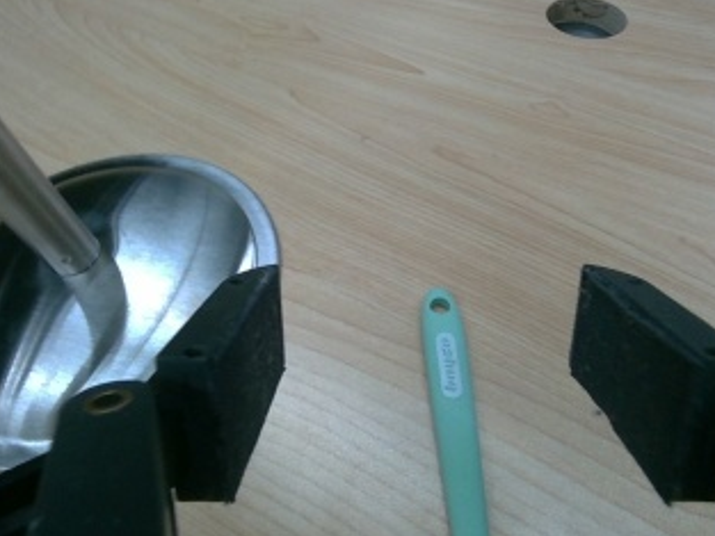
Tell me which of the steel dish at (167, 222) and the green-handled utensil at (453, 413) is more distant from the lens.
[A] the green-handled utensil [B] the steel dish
B
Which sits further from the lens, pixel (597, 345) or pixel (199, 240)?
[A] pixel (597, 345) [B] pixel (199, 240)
B
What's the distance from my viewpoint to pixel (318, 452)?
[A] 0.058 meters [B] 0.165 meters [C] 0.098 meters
B
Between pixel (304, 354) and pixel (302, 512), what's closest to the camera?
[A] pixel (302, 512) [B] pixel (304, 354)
A
